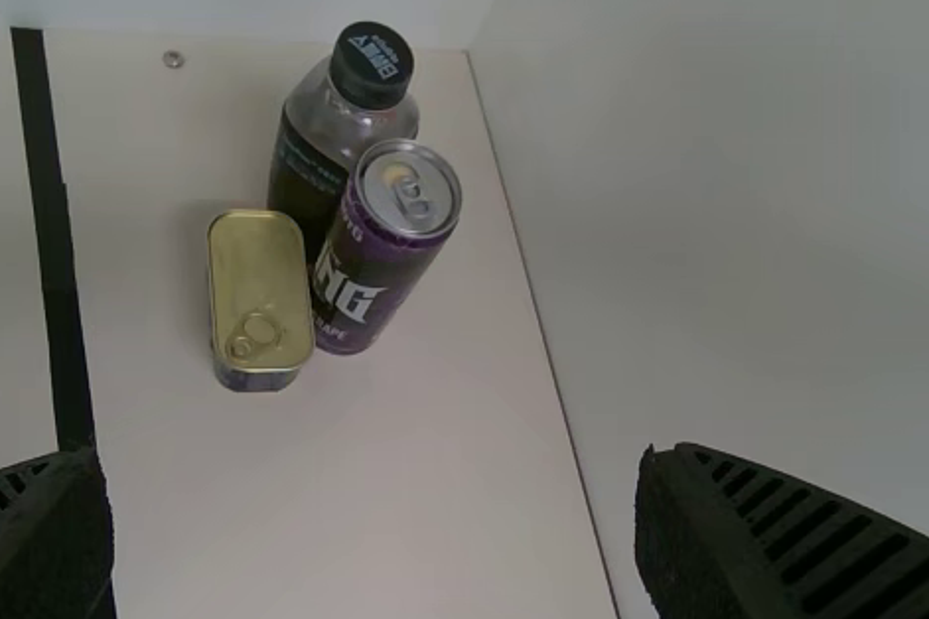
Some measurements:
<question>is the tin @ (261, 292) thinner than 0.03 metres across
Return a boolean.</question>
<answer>false</answer>
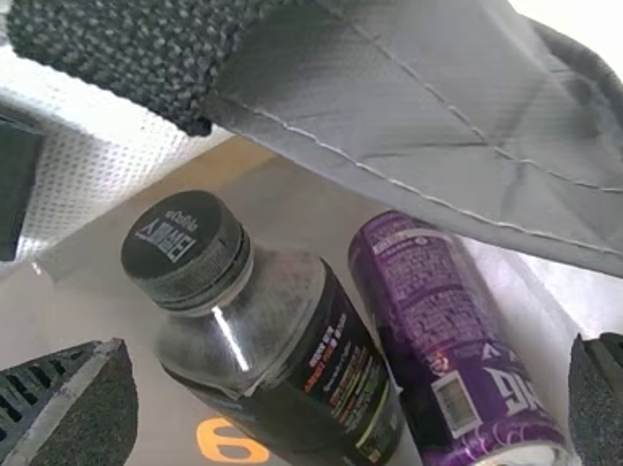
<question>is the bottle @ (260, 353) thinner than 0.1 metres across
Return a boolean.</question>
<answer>true</answer>
